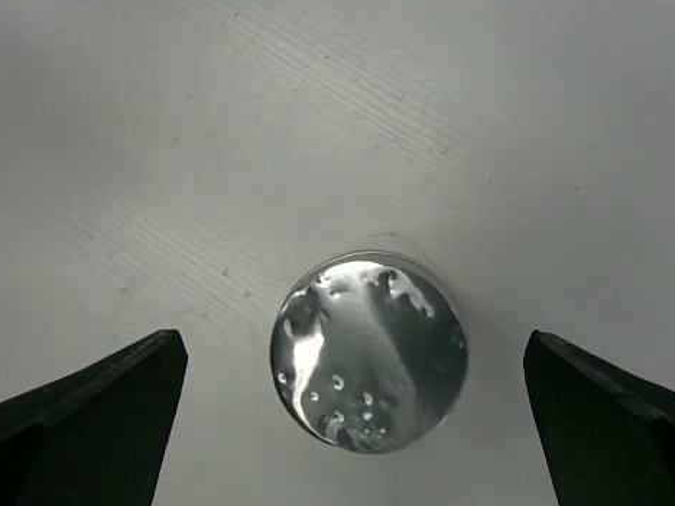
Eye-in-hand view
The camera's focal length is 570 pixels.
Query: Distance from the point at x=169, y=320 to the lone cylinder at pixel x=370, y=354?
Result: 18.5 cm
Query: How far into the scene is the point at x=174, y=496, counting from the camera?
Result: 32.8 cm
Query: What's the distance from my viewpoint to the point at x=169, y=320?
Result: 32.0 cm
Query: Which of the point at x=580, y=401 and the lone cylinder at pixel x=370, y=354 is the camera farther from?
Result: The lone cylinder at pixel x=370, y=354
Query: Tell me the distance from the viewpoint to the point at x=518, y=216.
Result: 29.4 cm
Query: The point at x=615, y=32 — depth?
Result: 28.2 cm
